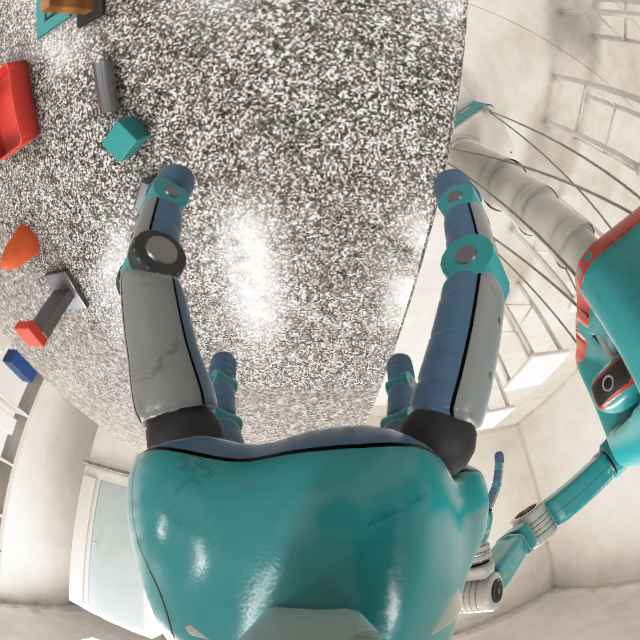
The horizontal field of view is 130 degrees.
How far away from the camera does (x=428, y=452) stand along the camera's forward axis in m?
0.034

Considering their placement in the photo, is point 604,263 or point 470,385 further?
point 604,263

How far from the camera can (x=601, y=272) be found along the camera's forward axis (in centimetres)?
21.3

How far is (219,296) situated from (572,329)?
3111 mm

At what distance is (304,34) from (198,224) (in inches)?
11.26

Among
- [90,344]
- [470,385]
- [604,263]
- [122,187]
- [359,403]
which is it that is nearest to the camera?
[470,385]

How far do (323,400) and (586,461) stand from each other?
4.201m

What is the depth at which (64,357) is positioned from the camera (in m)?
0.592

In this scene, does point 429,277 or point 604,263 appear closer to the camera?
point 604,263

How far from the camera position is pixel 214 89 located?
22.8 centimetres

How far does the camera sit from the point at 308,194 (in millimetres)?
339

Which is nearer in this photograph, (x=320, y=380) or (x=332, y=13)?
(x=332, y=13)

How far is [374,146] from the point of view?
29.2 cm

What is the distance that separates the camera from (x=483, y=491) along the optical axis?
46 mm

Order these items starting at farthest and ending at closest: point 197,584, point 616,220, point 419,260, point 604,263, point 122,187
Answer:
1. point 616,220
2. point 419,260
3. point 122,187
4. point 604,263
5. point 197,584

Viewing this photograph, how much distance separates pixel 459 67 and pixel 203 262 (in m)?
0.451

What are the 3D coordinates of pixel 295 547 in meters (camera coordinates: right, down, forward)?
(-0.003, 0.026, 0.024)

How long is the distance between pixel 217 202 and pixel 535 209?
2.118 ft

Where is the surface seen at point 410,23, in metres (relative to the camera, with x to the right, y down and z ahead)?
(0.099, -0.325, 0.172)

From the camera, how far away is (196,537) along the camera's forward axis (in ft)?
0.089

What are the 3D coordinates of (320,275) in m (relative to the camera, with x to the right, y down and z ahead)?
(0.001, -0.070, 0.439)

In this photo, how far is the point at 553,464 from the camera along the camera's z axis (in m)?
2.831

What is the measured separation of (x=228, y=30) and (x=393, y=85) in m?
0.197
